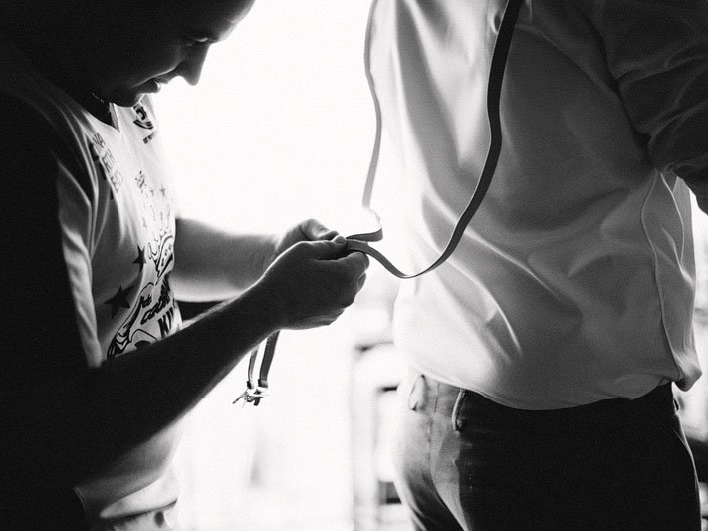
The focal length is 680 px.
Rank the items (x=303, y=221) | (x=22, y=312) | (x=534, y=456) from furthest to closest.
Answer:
(x=303, y=221) → (x=534, y=456) → (x=22, y=312)

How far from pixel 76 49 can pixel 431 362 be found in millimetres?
507

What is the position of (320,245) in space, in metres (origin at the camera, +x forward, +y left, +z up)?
(0.75, 0.04, 0.02)

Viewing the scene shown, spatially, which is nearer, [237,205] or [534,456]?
[534,456]

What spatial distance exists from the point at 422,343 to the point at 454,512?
7.8 inches

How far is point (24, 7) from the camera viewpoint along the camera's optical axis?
2.12 ft

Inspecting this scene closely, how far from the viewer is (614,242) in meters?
0.69

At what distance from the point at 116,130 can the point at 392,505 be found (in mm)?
1577

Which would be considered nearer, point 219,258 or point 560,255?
point 560,255

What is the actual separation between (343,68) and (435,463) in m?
1.40

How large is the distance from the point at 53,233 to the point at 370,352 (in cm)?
150

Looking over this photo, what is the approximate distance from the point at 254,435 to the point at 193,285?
1.28 meters

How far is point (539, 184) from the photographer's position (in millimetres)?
697

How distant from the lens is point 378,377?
196 centimetres

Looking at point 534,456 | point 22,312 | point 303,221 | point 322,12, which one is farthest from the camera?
point 322,12

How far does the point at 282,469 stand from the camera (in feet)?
7.10

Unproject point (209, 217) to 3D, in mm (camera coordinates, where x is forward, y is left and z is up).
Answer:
(1010, 214, 71)

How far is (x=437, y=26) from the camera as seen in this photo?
2.59 feet

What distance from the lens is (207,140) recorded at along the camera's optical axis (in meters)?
1.92

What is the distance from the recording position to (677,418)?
0.75m

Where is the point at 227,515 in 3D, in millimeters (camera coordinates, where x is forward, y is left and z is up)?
(2157, 400, -791)

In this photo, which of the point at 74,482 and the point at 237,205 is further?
the point at 237,205

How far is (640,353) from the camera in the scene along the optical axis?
0.70 meters
